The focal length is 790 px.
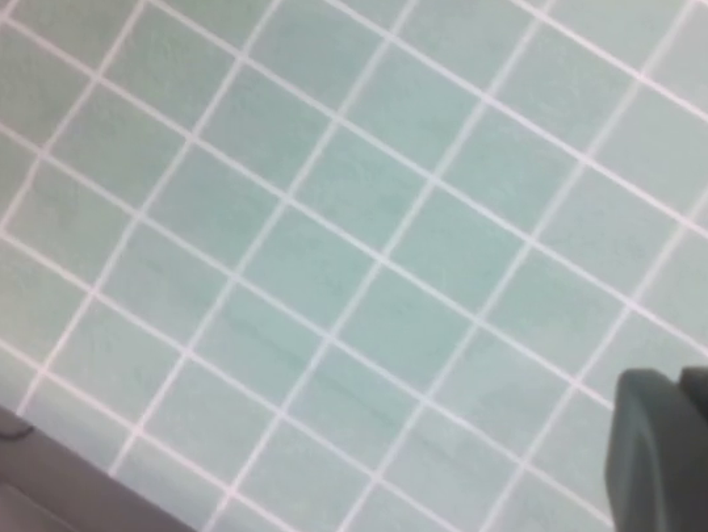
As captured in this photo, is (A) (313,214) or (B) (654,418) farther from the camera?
(A) (313,214)

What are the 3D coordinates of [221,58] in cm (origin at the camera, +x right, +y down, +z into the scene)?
(-5.6, -8.8, 33.9)

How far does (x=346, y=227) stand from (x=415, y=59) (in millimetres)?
76

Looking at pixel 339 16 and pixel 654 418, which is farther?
pixel 339 16

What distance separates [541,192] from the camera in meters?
0.328

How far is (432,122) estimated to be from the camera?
0.332m

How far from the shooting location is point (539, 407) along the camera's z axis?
0.327 metres

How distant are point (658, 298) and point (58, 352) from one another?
0.253m

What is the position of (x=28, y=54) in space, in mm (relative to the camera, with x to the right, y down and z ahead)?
(-139, -90, 345)

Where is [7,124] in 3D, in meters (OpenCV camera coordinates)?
(-0.148, -0.061, 0.345)

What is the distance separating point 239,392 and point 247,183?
0.292ft

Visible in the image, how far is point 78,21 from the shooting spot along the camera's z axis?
0.343 metres

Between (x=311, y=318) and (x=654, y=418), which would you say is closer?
(x=654, y=418)

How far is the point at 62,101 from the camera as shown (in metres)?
0.344

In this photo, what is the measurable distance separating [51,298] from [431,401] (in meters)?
0.168

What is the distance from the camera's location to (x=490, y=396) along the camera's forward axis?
329 mm

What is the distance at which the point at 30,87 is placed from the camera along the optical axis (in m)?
0.345

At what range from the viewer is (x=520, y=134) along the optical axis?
1.079 feet

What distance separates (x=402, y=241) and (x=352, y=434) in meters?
0.084

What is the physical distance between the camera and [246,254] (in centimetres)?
33.8

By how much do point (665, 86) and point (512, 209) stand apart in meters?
0.078
